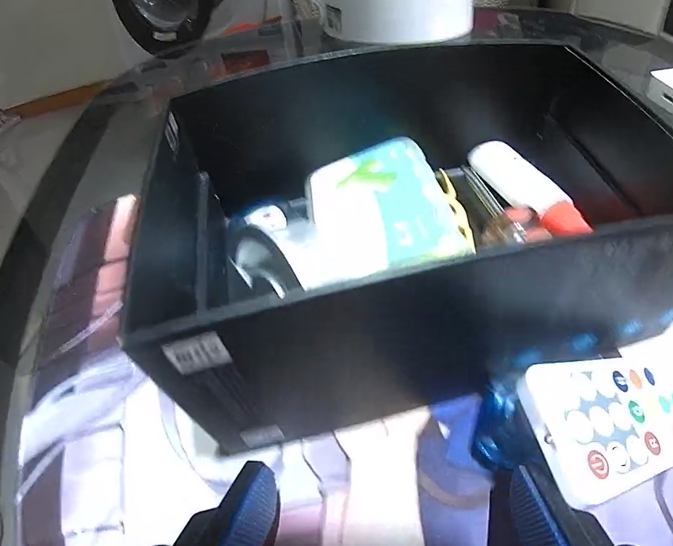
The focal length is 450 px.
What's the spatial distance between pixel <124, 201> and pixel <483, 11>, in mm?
Roughly 410 millimeters.

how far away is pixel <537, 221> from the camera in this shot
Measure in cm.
I'd estimate 15.5 centimeters.

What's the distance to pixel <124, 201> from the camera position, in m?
Close to 0.241 meters.

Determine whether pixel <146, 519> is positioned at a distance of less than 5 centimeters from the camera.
No

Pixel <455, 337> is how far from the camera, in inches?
4.2 inches, roughly.

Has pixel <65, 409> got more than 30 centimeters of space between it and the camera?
No

